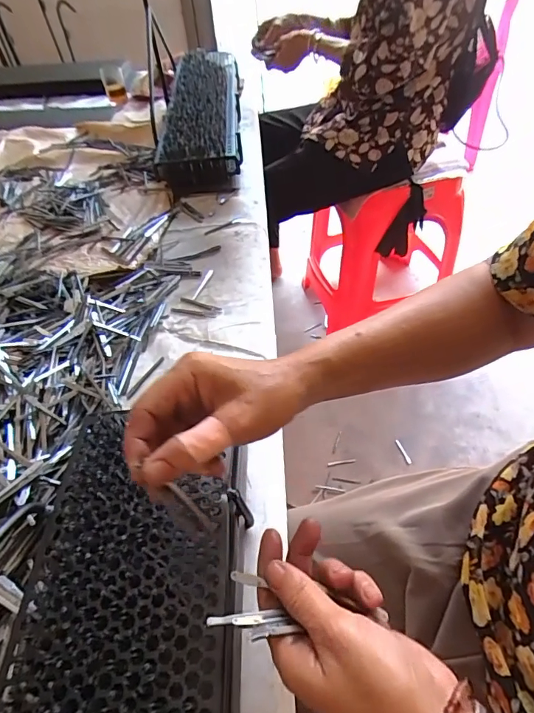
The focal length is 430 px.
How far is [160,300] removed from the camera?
59.5 cm

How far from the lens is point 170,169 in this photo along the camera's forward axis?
0.764m

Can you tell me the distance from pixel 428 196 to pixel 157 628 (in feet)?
3.480

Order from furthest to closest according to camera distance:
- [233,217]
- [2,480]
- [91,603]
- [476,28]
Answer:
[476,28], [233,217], [2,480], [91,603]

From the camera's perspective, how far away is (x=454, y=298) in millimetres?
349

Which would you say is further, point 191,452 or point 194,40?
point 194,40

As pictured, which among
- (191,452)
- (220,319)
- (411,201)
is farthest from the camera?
(411,201)

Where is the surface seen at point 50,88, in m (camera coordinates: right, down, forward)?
(-0.596, -0.738, 1.187)

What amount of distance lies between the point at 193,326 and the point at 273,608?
0.375 meters

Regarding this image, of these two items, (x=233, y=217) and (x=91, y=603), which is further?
(x=233, y=217)

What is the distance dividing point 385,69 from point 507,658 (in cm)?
93.1

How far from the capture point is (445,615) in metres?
0.358

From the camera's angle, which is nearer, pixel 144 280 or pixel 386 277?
pixel 144 280

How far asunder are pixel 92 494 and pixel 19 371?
0.224 m

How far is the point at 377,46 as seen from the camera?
0.825 meters

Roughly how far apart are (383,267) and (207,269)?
1.043m

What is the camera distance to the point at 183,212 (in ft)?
2.498

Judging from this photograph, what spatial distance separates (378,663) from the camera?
20.6cm

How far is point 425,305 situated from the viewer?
345mm

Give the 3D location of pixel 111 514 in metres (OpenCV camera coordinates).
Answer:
(-0.117, 0.119, 0.325)

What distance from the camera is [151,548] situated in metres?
0.301

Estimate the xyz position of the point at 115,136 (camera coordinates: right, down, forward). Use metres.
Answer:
(-0.345, -0.501, 0.982)

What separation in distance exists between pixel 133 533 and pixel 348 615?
163 millimetres
